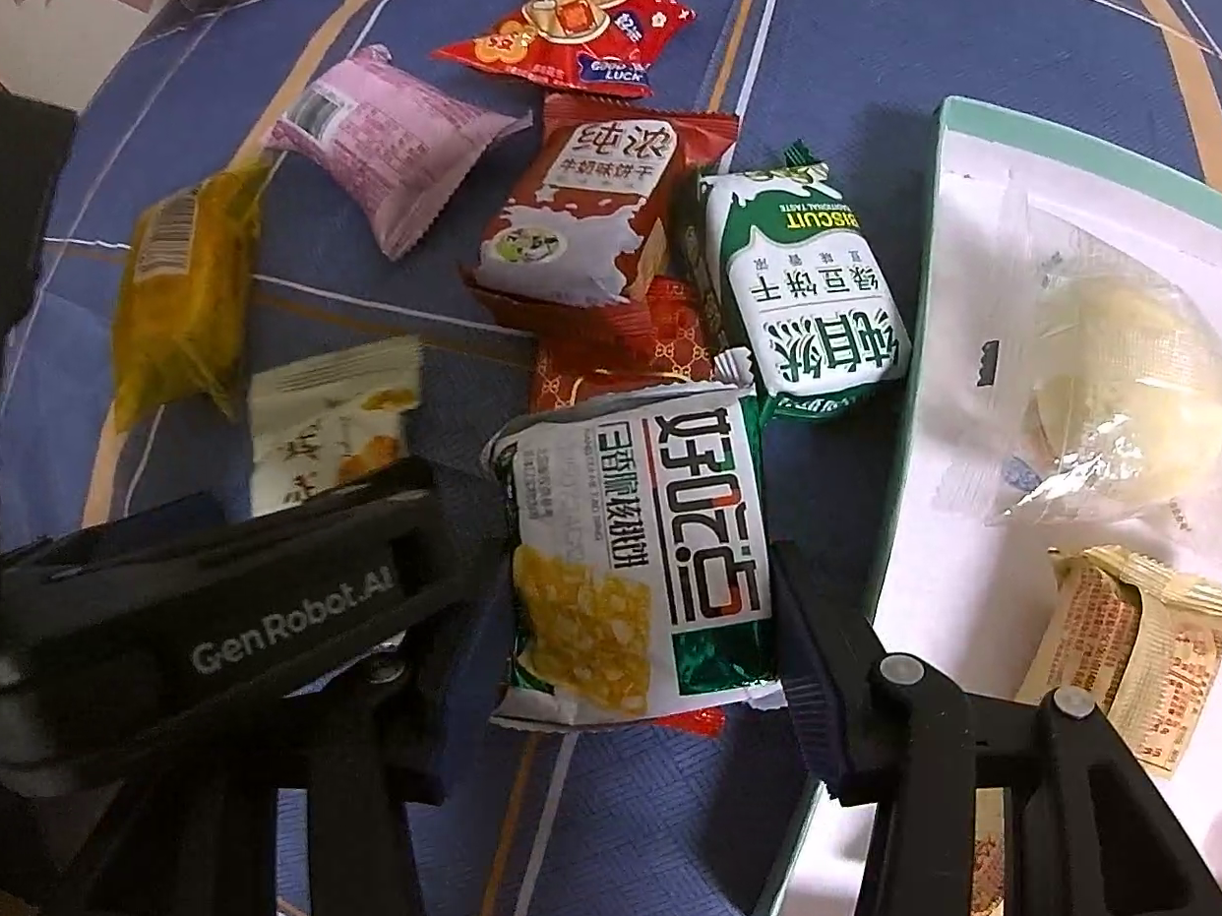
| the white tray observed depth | 127 mm |
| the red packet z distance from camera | 148 mm |
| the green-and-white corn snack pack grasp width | 48 mm |
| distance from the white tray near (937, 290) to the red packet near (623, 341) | 77 mm |
